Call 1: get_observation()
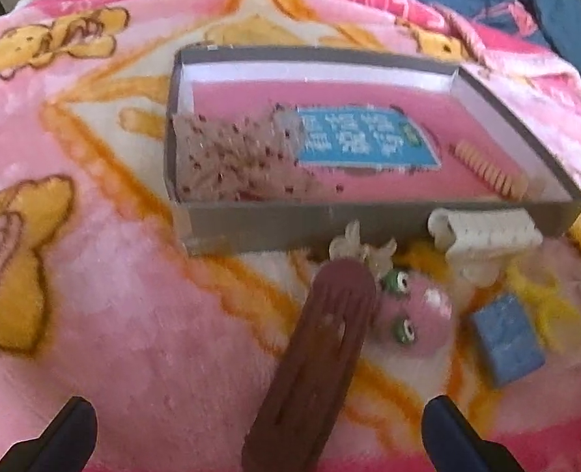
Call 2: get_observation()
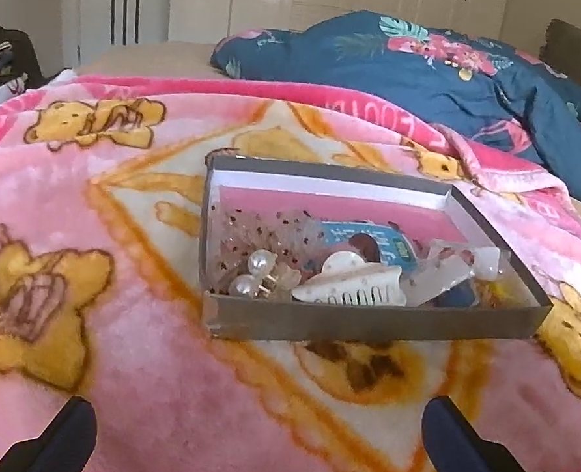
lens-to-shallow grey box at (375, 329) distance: 27.5 cm.
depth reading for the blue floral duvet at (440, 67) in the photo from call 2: 68.0 cm.
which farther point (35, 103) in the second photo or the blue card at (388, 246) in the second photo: Point (35, 103) in the second photo.
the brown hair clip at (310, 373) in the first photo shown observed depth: 16.9 cm.
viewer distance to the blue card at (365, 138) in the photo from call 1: 31.6 cm.
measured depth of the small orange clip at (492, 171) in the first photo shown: 29.6 cm.
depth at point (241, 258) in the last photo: 29.2 cm.
